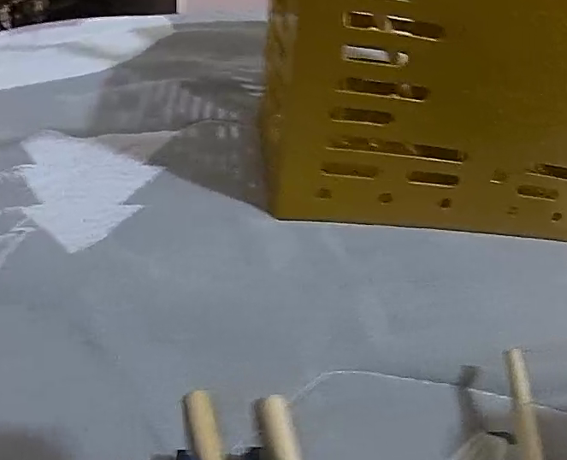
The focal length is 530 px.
range to the spot at pixel 371,439 = 0.126 m
depth to the spot at pixel 163,407 = 0.126 m
lens-to-spot at pixel 563,106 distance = 0.159 m
